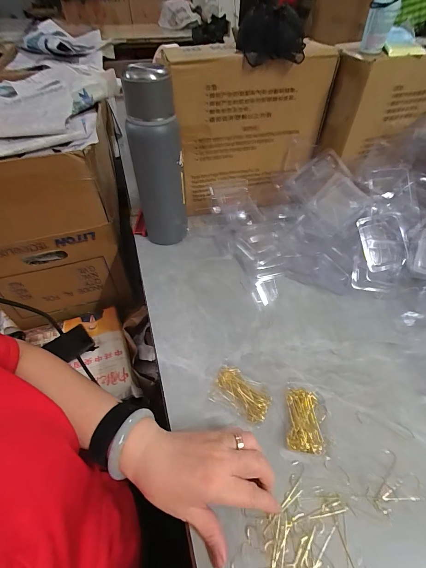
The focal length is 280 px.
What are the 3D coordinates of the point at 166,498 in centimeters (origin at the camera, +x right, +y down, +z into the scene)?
(-4.3, 19.5, 25.2)

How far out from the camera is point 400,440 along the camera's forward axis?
0.32 m

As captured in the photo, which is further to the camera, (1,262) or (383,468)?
(1,262)

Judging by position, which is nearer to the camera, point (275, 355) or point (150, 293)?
point (275, 355)

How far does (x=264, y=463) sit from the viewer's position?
27.1 centimetres

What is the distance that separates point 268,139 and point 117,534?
2.098ft

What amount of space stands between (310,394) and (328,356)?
0.247ft

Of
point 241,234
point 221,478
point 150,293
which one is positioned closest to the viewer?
point 221,478

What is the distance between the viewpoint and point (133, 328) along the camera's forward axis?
0.76 m

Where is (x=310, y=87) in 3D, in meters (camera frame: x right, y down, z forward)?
(0.165, -0.333, 0.469)

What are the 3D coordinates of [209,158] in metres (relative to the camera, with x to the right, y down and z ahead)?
(-0.007, -0.239, 0.530)

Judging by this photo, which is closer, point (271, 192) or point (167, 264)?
point (167, 264)

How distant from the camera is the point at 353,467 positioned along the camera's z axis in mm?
304

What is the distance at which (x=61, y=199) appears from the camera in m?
0.54

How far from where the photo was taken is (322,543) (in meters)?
0.27

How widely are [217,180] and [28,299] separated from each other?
0.55 meters

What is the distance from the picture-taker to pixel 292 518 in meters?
0.28

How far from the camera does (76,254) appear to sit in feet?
2.10

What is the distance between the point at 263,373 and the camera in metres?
0.38

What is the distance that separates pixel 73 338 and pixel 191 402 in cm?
49.0

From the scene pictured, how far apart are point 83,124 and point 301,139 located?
1.505 ft

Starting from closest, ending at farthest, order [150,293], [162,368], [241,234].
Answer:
[162,368], [150,293], [241,234]

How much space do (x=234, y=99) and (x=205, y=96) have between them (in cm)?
5.2
